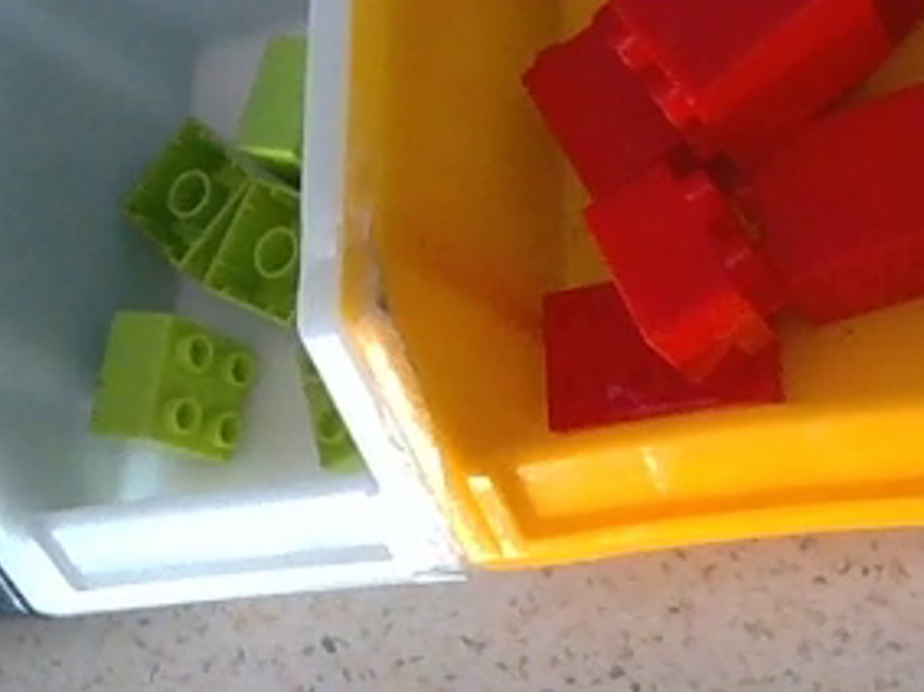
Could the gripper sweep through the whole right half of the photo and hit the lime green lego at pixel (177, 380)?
no
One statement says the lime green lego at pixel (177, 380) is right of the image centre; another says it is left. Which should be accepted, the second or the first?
the second
